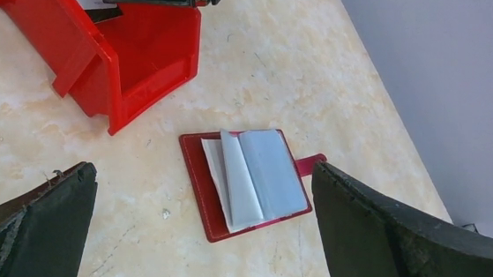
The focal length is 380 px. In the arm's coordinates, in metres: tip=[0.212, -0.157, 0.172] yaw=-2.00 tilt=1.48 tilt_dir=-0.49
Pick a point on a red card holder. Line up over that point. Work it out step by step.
Red card holder: pixel (197, 167)
Where the gripper would land: (66, 258)
Offset right in the image ≈ 0.106 m
Offset up in the image ≈ 0.100 m
Image right, in the arm's axes = (cos(yaw), sin(yaw)) = (cos(-2.00), sin(-2.00)) = (-0.416, -0.909)
Image up, in the arm's axes = (-sin(yaw), cos(yaw)) = (0.909, -0.416)
Move = offset right × image right + offset up × image up = 0.106 × (-0.416, -0.909) + 0.100 × (0.909, -0.416) = (0.047, -0.138) m
Target = tip + move = (0.212, -0.157) + (0.047, -0.138) = (0.259, -0.295) m
Distance to move = √(0.047² + (-0.138)²) = 0.146 m
Lined up already (within 0.02 m)? 0.146 ≥ 0.02, so no
